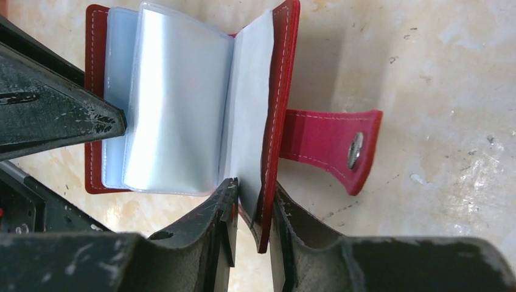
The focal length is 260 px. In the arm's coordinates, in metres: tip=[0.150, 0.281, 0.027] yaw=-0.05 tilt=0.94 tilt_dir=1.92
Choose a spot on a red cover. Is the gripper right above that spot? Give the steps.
Red cover: pixel (317, 134)
Where the gripper would land: (263, 180)
Error right in the picture ≈ 0.044 m
Error up in the picture ≈ 0.027 m
Picture right, in the arm's axes = (cos(yaw), sin(yaw)) = (cos(-0.05), sin(-0.05)) = (0.999, -0.050)
Picture up, in the arm's axes = (-sin(yaw), cos(yaw)) = (0.050, 0.999)
Move = error right × picture right + error up × picture up = 0.044 × (0.999, -0.050) + 0.027 × (0.050, 0.999) = (0.045, 0.025) m
New position = tip + move = (0.150, 0.281) + (0.045, 0.025) = (0.195, 0.306) m
Length of the move = √(0.045² + 0.025²) = 0.051 m
Lined up (within 0.02 m)? 0.051 ≥ 0.02, so no
